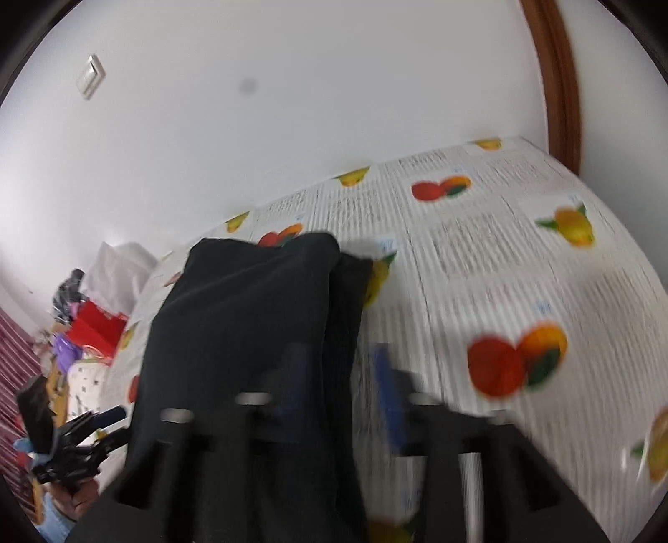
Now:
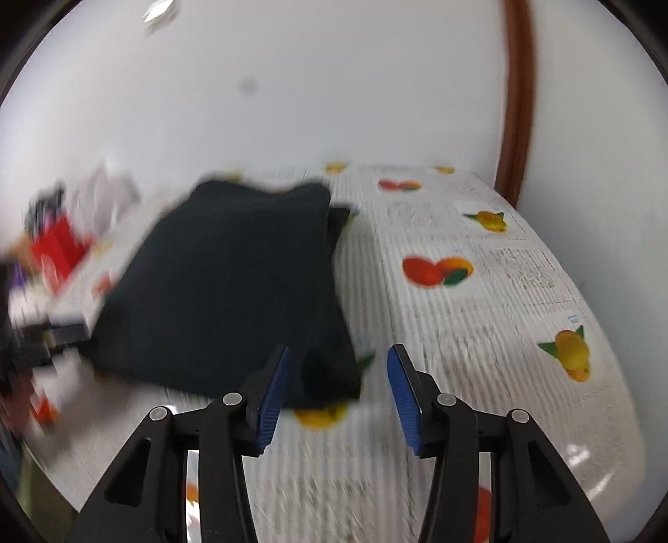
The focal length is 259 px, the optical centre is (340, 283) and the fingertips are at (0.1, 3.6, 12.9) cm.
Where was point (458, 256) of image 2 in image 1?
[545, 320]
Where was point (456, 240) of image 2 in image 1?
[539, 284]
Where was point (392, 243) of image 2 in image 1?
[450, 315]
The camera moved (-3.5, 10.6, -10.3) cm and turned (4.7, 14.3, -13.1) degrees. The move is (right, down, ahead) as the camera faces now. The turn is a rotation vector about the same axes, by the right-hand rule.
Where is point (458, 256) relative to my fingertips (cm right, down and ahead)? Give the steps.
Match in image 1: (545, 320)
Lens distortion: too large to triangulate
Depth by eye ≈ 28.8 cm
Right of the camera ≈ 14.3 cm
Down from the camera ≈ -3.3 cm
Offset = (right, down, depth) - fingertips = (14.3, -3.3, 28.8) - (0.1, 3.6, 12.9) = (14.2, -6.9, 15.9) cm
Between the fingers? no
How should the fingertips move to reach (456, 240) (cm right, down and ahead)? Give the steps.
Match in image 1: (539, 284)
Lens distortion: too large to triangulate
Depth by eye ≈ 31.3 cm
Right of the camera ≈ 15.4 cm
Down from the camera ≈ -5.6 cm
Offset = (right, down, depth) - fingertips = (15.4, -5.6, 31.3) - (0.1, 3.6, 12.9) = (15.3, -9.2, 18.4) cm
Between the fingers? no
